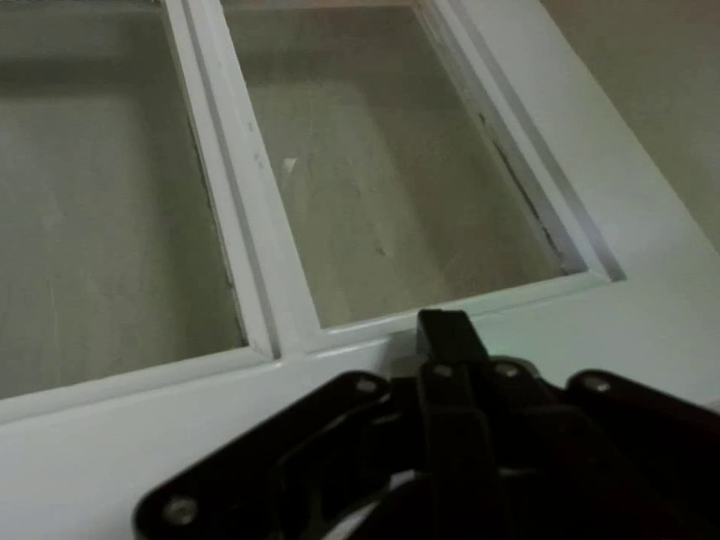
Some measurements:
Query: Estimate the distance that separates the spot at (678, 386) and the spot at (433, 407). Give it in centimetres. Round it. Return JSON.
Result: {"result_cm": 12}
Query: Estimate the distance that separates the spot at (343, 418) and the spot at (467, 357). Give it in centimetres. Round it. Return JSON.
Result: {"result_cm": 4}
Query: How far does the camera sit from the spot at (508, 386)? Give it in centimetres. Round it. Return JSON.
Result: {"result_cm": 12}
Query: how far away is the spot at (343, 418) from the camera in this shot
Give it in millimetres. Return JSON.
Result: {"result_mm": 108}
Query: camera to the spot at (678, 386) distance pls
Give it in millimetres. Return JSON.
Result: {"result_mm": 184}
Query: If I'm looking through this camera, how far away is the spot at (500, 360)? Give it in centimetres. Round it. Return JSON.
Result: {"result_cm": 13}
